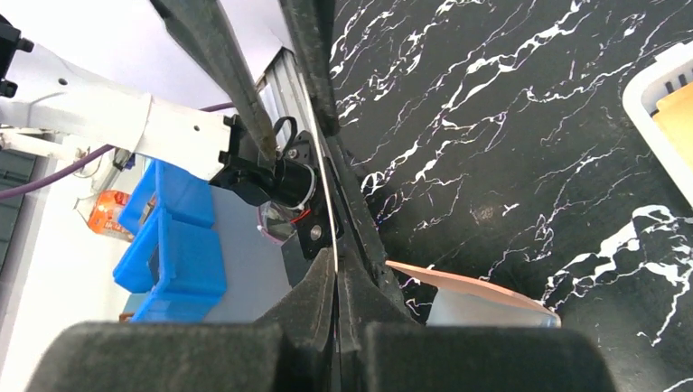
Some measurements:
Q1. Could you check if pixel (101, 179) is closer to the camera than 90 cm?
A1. No.

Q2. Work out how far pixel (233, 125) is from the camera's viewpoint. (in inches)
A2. Pixel (233, 125) sits 17.4 in from the camera.

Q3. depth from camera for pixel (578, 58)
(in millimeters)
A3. The camera is separated from pixel (578, 58) by 332 mm.

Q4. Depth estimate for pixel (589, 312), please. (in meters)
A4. The estimated depth of pixel (589, 312) from the camera is 0.273 m.

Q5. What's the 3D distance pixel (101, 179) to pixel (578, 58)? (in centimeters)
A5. The vector from pixel (101, 179) to pixel (578, 58) has a length of 136.9 cm.

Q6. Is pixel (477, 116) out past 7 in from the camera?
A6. Yes.

